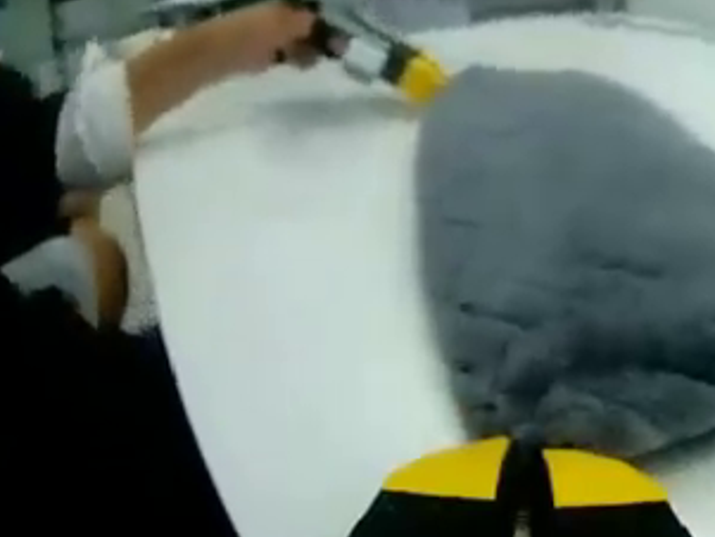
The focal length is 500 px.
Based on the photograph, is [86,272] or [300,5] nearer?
[300,5]

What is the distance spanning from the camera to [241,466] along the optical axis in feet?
0.458

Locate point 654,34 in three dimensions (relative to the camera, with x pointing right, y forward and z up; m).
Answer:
(0.525, 0.731, 0.432)

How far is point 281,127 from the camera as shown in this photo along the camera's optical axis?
16.40 inches

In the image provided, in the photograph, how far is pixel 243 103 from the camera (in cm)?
51.3

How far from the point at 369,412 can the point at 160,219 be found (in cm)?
19.9

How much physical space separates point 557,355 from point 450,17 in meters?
2.410

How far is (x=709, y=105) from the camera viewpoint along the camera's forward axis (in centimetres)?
35.8

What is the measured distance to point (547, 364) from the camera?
0.131 meters

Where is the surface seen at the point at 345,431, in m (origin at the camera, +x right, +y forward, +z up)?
(-0.005, 0.146, -0.048)

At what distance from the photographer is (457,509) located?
84 mm

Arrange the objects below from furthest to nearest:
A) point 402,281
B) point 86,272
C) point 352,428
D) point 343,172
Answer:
1. point 86,272
2. point 343,172
3. point 402,281
4. point 352,428

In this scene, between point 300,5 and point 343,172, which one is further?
point 300,5

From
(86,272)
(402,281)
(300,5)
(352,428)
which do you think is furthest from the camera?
(86,272)

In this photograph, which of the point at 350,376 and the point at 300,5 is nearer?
the point at 350,376

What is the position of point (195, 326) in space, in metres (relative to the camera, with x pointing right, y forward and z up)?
(-0.067, 0.200, -0.024)

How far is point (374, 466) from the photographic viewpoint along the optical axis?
134 mm

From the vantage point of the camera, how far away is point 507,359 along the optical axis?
13.9cm

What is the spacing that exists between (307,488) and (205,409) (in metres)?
0.049

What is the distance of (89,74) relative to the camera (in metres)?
0.371

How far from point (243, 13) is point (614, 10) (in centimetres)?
277.4

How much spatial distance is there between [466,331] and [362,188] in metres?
0.150

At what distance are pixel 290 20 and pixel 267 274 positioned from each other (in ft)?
0.835
